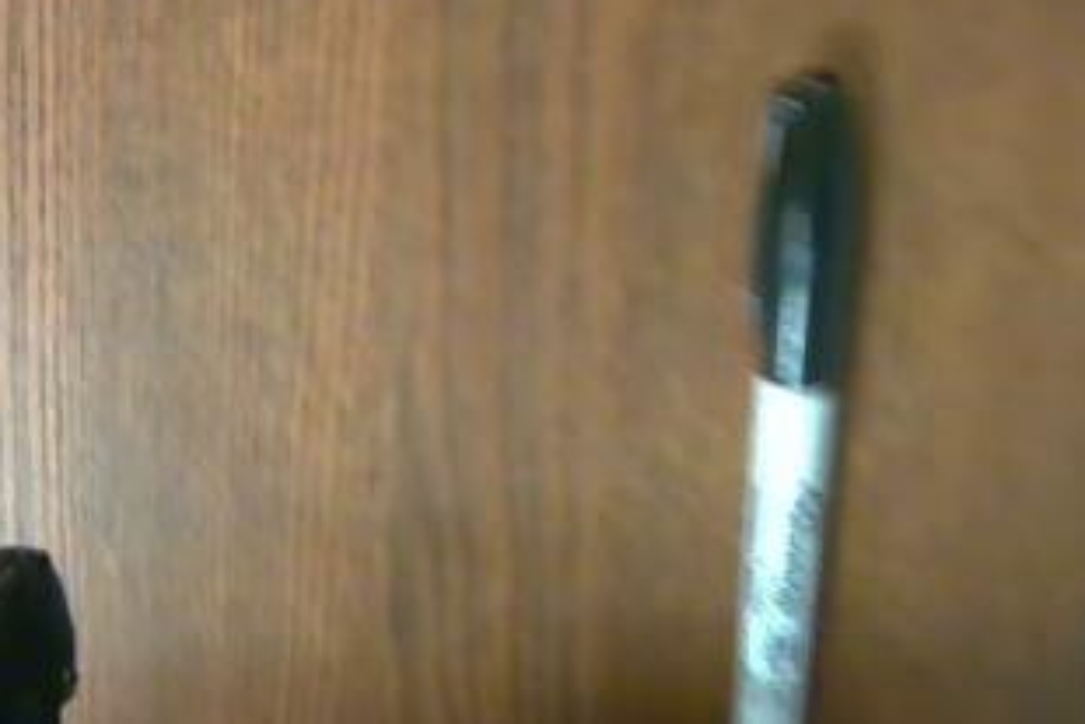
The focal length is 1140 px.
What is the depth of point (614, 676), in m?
0.21
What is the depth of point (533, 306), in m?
0.19
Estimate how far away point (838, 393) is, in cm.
19.4
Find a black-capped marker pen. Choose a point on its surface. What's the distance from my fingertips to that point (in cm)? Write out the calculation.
Where the fingertips would meet: pixel (591, 604), depth: about 9.5 cm
Black-capped marker pen: pixel (803, 222), depth: about 18.1 cm
Forward = object depth - fingertip depth = 18.1 - 9.5 = 8.6 cm
Right of the fingertips: about 3.3 cm
Down from the fingertips: about -3.1 cm
Total distance = sqrt(forward^2 + right^2 + down^2) = sqrt(8.6^2 + 3.3^2 + (-3.1)^2) = 9.7 cm
